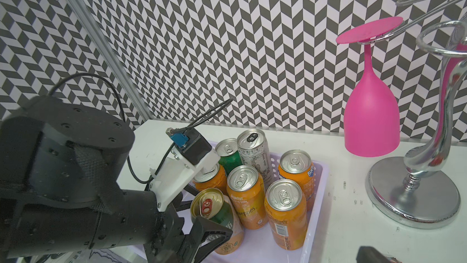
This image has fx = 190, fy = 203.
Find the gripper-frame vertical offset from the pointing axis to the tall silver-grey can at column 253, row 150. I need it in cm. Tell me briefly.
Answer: The gripper should go 6.3 cm down.
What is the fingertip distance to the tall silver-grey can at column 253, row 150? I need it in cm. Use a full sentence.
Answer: The Euclidean distance from the gripper fingertips to the tall silver-grey can at column 253, row 150 is 24.0 cm.
